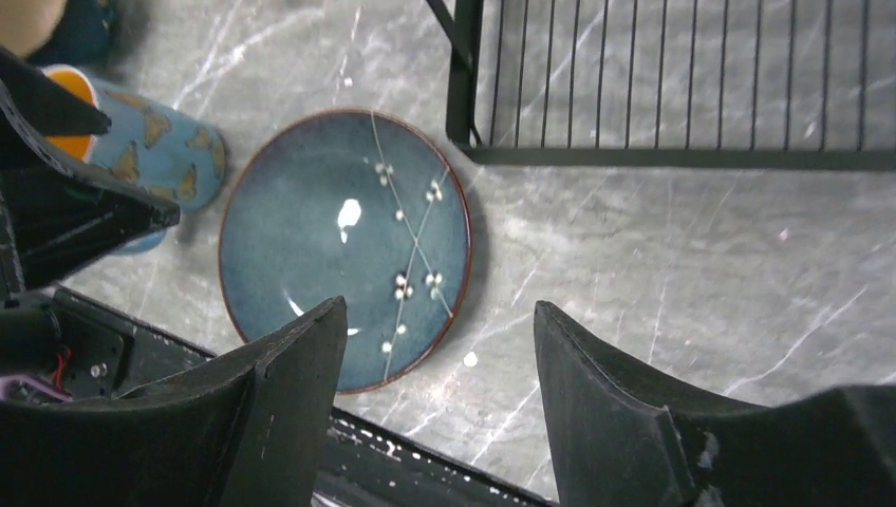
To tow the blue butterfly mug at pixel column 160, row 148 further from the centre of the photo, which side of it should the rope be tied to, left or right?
left

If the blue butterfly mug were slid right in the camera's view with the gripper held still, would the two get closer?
yes

